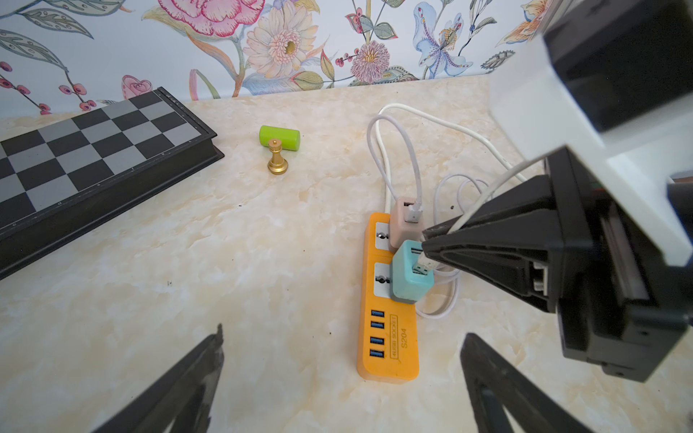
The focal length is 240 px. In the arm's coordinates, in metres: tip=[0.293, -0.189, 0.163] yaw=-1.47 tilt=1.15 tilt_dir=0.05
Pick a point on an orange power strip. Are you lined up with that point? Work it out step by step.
Orange power strip: pixel (388, 340)
Going straight down, the gripper lands at: (326, 388)
Gap right in the picture: about 0.051 m
Gap up in the picture: about 0.030 m
Picture right, in the arm's axes = (cos(yaw), sin(yaw)) = (cos(-1.47), sin(-1.47)) = (0.101, -0.995)
Picture up, in the arm's axes = (-sin(yaw), cos(yaw)) = (0.995, 0.101)
Move = gap right * picture right + gap up * picture up = 0.051 * (0.101, -0.995) + 0.030 * (0.995, 0.101) = (0.035, -0.048) m
Target = tip + move = (0.293, -0.189) + (0.035, -0.048) = (0.328, -0.237) m
Length of the move = sqrt(0.035^2 + (-0.048)^2) = 0.059 m
Lined up (within 0.02 m)? 0.059 >= 0.02, so no
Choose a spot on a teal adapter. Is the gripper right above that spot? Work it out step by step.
Teal adapter: pixel (412, 283)
Going straight down, the gripper lands at: (326, 388)
Gap right in the picture: about 0.066 m
Gap up in the picture: about 0.062 m
Picture right, in the arm's axes = (cos(yaw), sin(yaw)) = (cos(-1.47), sin(-1.47)) = (0.101, -0.995)
Picture up, in the arm's axes = (-sin(yaw), cos(yaw)) = (0.995, 0.101)
Move = gap right * picture right + gap up * picture up = 0.066 * (0.101, -0.995) + 0.062 * (0.995, 0.101) = (0.068, -0.059) m
Target = tip + move = (0.293, -0.189) + (0.068, -0.059) = (0.361, -0.248) m
Length of the move = sqrt(0.068^2 + (-0.059)^2) = 0.090 m
Lined up (within 0.02 m)? 0.090 >= 0.02, so no
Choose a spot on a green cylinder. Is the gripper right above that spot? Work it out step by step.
Green cylinder: pixel (290, 136)
Going straight down, the gripper lands at: (326, 388)
Gap right in the picture: about -0.068 m
Gap up in the picture: about 0.293 m
Picture right, in the arm's axes = (cos(yaw), sin(yaw)) = (cos(-1.47), sin(-1.47)) = (0.101, -0.995)
Picture up, in the arm's axes = (-sin(yaw), cos(yaw)) = (0.995, 0.101)
Move = gap right * picture right + gap up * picture up = -0.068 * (0.101, -0.995) + 0.293 * (0.995, 0.101) = (0.285, 0.097) m
Target = tip + move = (0.293, -0.189) + (0.285, 0.097) = (0.578, -0.092) m
Length of the move = sqrt(0.285^2 + 0.097^2) = 0.301 m
Lined up (within 0.02 m)? 0.301 >= 0.02, so no
